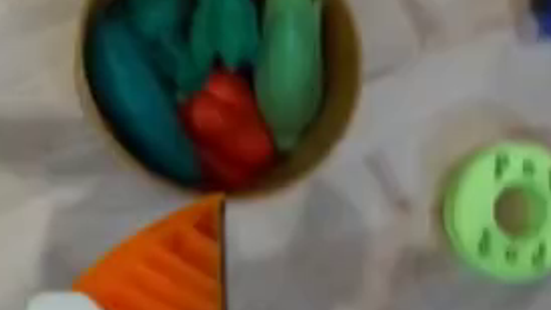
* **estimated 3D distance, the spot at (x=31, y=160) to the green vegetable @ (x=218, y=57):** 12.8 centimetres.
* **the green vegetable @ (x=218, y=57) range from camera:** 39.9 centimetres.
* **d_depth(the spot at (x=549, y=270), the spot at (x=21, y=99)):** 7.1 centimetres.
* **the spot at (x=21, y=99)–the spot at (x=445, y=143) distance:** 27.4 centimetres.
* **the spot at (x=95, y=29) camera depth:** 37.9 centimetres.
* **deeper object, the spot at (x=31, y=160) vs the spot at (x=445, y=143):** The spot at (x=445, y=143).
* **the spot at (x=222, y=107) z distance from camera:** 39.3 centimetres.
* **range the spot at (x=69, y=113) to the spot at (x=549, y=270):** 33.2 centimetres.
